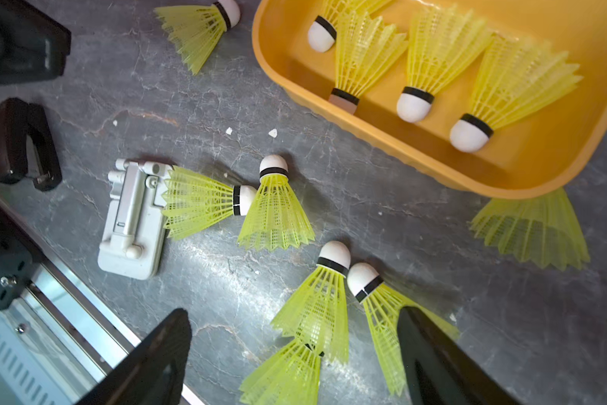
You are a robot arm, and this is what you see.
What is the fingertip distance to the neon yellow-green plastic shuttlecock at (311, 317)? Report lengths in cm. Answer: 12.8
